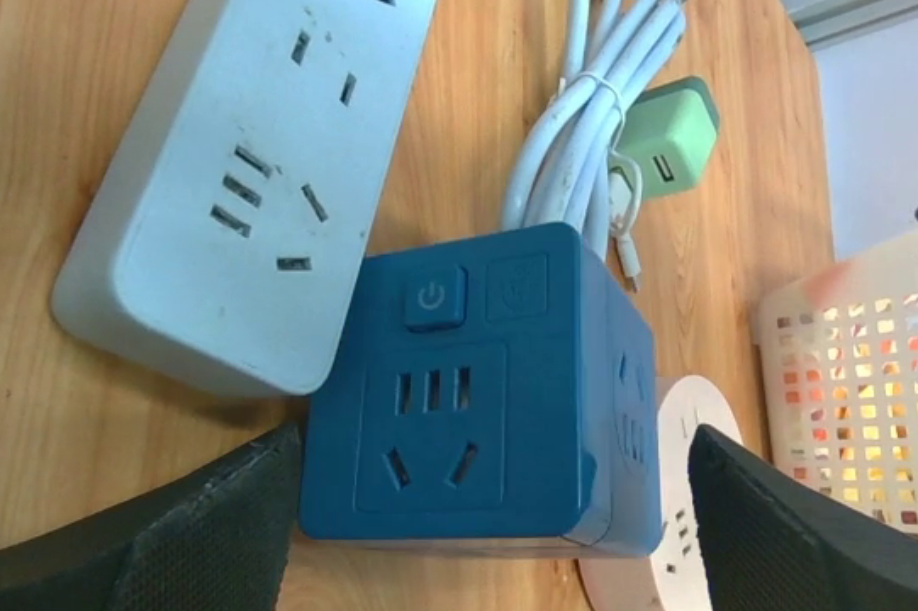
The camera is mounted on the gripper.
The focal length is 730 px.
Prompt: What's the depth of the white power strip at (212, 265) in this frame?
Response: about 122 millimetres

Prompt: How far forward, along the gripper's axis, is the green charger at (671, 119) from the tips of the jaws?
Response: about 163 millimetres

Prompt: what's the side-to-side gap from the fingers to the white power strip at (212, 265)
Response: 46 millimetres left

Prompt: Does the green charger at (671, 119) sit on the left-hand side of the gripper in this picture? (Y/N)
Response: N

